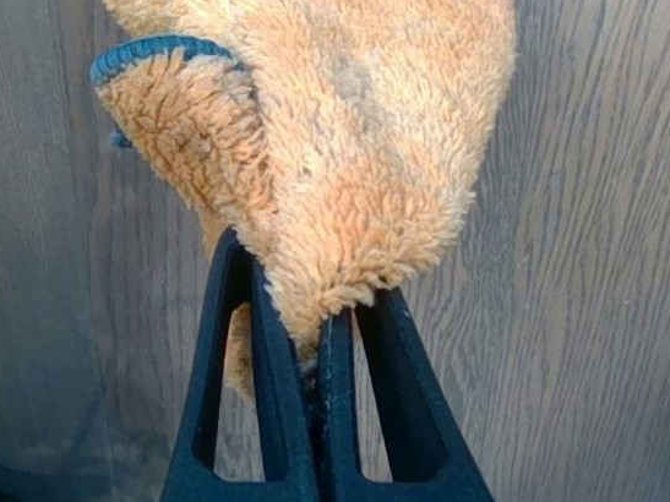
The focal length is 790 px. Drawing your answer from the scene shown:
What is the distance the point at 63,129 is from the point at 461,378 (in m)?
0.280

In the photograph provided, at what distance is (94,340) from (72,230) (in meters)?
0.075

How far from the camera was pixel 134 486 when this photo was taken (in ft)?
1.725

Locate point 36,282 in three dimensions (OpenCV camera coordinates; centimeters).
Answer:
(-17.8, 1.9, 45.1)

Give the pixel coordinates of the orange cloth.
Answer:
(338,64)

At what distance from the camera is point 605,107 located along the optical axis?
0.428 meters

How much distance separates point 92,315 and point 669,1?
35.0 centimetres

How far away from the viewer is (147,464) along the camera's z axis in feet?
1.699

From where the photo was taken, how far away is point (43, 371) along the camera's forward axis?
47.9 cm

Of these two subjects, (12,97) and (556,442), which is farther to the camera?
(556,442)

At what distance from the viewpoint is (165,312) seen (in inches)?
18.35

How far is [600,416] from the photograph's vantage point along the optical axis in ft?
1.709

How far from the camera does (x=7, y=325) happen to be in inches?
18.21

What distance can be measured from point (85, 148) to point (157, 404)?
17.6 cm

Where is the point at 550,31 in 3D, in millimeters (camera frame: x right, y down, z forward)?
(103, -107, 406)

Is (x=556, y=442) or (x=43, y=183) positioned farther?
(x=556, y=442)

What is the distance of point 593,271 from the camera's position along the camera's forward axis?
1.550ft

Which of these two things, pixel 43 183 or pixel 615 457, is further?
pixel 615 457
